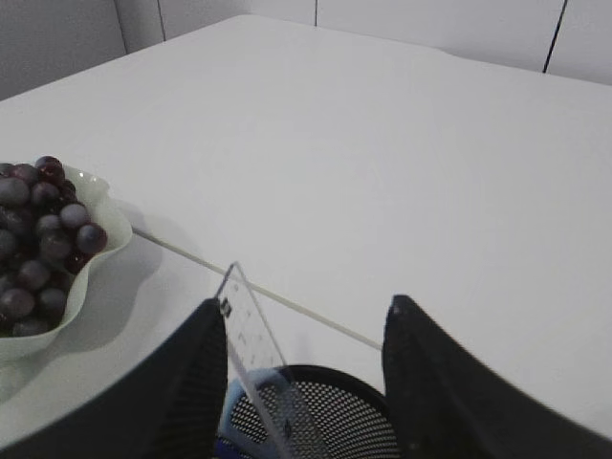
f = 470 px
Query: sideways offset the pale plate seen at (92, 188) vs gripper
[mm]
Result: Looks like 157 mm to the left.
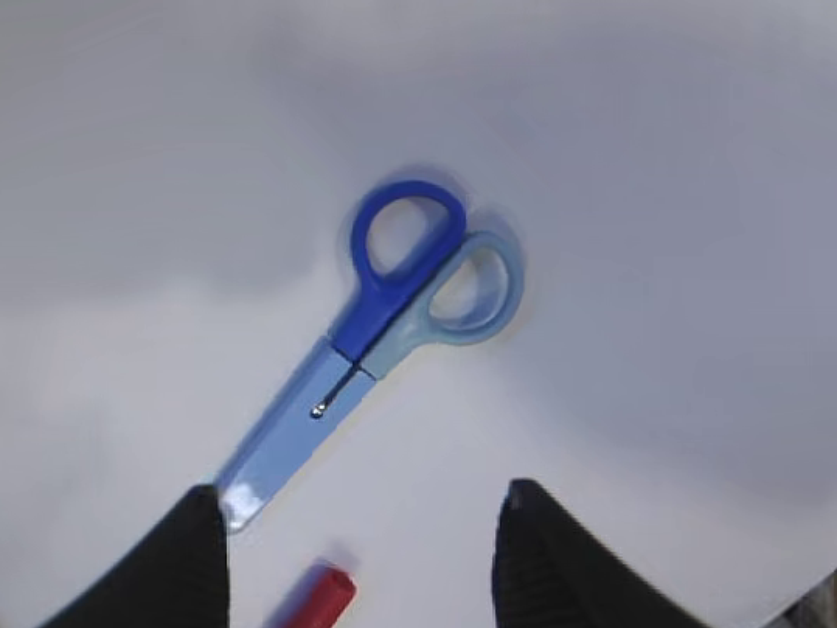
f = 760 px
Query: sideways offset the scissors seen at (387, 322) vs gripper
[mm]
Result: Looks like 11 mm to the right.
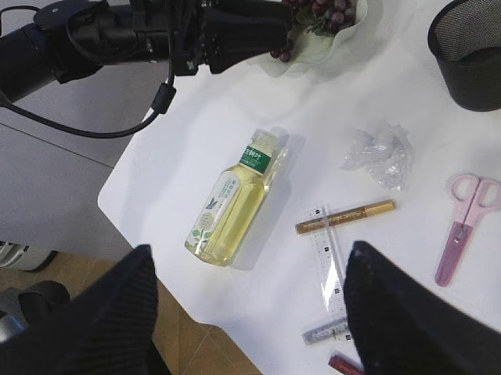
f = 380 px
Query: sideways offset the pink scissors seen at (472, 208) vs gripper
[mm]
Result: Looks like 240 mm to the right.
